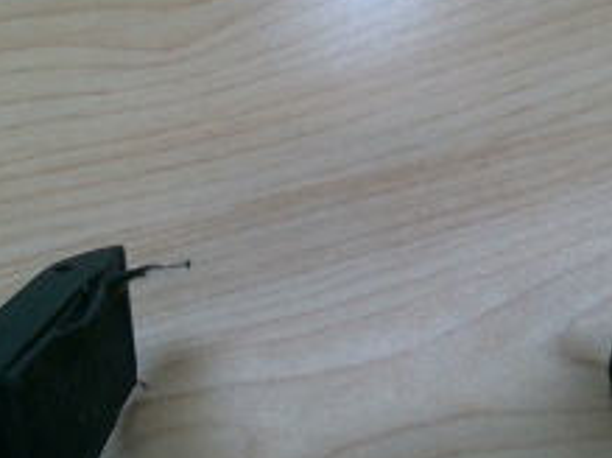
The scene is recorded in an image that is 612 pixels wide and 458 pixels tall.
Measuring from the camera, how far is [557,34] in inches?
5.53

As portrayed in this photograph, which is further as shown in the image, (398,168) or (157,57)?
(157,57)

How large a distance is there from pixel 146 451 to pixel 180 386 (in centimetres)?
1.2

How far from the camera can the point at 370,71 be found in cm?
13.9

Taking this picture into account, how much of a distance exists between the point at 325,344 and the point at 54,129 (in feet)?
0.260

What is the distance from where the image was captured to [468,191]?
0.120 m

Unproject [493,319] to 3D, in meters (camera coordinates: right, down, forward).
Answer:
(0.033, 0.016, 0.106)

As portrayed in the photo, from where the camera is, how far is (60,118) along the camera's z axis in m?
0.139

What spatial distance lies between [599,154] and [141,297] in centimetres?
9.4

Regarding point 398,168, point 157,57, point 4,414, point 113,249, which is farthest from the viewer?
point 157,57

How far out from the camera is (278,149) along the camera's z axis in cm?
12.9

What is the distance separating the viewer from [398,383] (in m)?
0.101

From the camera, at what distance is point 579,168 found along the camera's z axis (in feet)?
0.396

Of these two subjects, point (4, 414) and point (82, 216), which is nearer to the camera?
point (4, 414)

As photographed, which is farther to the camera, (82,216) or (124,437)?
(82,216)

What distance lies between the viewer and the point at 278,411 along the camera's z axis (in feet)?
0.328

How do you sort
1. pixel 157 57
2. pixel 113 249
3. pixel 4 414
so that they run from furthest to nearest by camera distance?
1. pixel 157 57
2. pixel 113 249
3. pixel 4 414

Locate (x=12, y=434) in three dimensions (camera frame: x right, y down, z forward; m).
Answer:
(-0.030, 0.021, 0.062)

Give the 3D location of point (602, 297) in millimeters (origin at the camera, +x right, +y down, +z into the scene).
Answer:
(53, 12, 106)

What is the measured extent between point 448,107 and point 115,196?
0.238ft

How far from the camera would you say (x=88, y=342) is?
7.7 cm

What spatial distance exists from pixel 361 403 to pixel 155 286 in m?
0.044

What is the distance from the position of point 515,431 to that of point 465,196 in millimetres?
46
